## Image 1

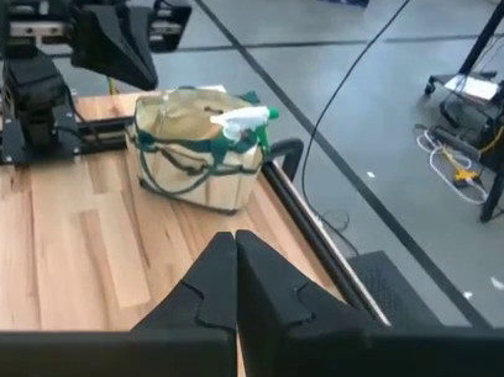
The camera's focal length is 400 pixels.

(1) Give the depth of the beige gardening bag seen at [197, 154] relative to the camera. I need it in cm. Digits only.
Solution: 54.2
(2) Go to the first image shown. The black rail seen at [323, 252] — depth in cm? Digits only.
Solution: 61.1
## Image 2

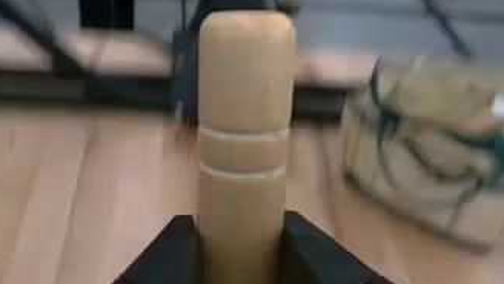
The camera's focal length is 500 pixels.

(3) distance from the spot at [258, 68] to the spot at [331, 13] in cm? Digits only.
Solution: 288.9
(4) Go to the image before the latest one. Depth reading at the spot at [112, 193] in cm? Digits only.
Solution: 61.9
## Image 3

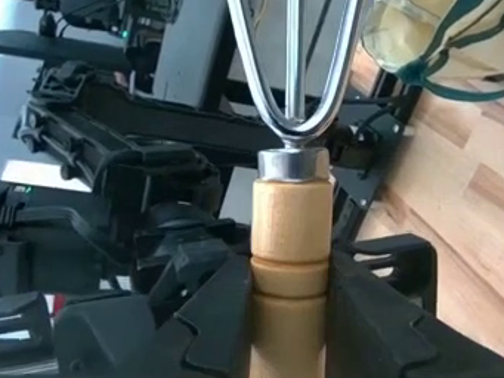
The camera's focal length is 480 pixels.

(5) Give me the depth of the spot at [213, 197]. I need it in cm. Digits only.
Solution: 30.8
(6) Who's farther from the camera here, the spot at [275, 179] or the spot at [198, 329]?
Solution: spot at [275, 179]
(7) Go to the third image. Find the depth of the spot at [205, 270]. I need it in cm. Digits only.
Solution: 17.6
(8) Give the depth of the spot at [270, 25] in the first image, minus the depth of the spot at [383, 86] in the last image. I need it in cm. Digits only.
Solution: 289.0
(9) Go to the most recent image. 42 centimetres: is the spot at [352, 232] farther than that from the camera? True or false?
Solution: True
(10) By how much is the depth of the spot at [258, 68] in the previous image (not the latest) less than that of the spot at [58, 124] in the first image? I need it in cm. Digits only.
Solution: 55.8
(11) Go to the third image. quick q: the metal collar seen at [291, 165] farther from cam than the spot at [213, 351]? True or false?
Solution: True
